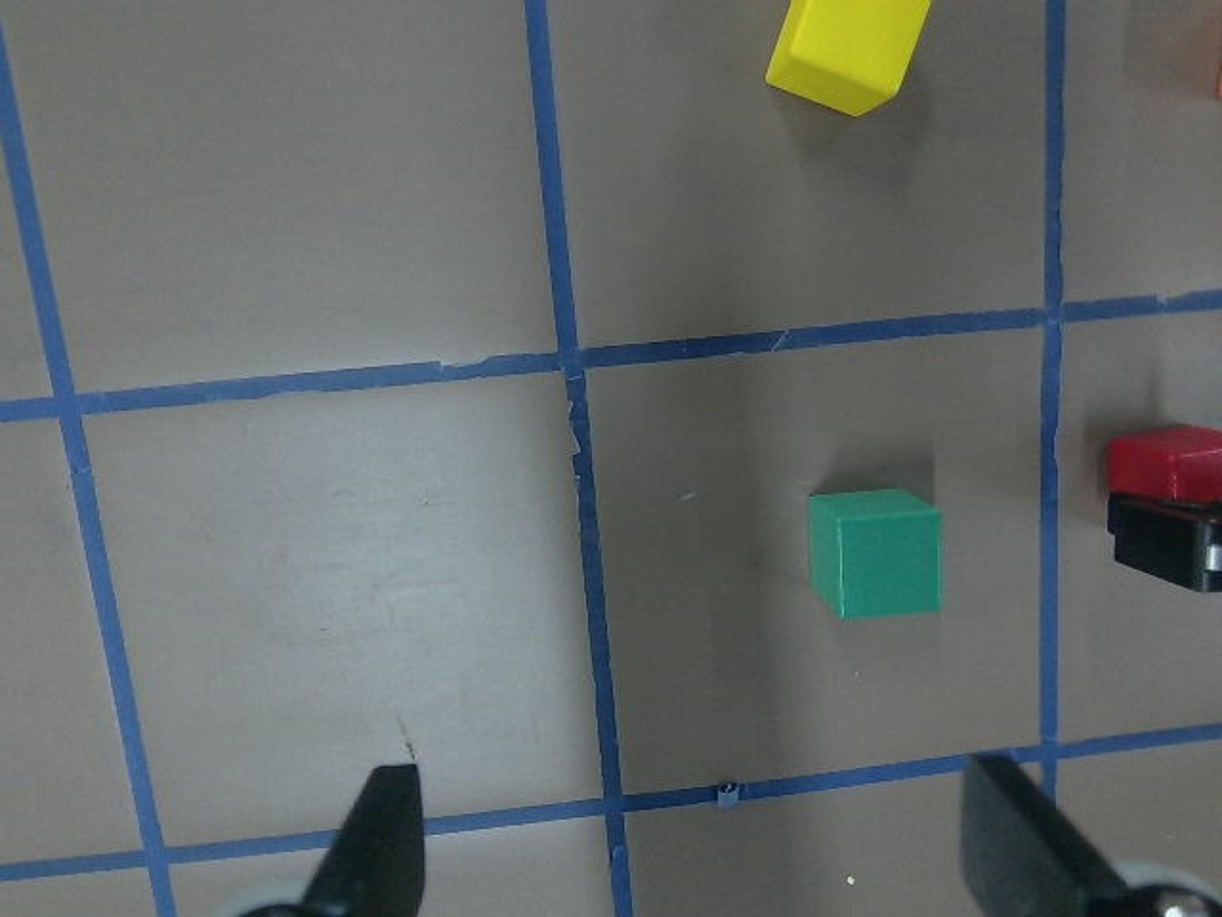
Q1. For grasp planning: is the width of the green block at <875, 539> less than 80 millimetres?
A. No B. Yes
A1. B

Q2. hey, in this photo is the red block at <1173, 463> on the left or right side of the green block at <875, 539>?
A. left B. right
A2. B

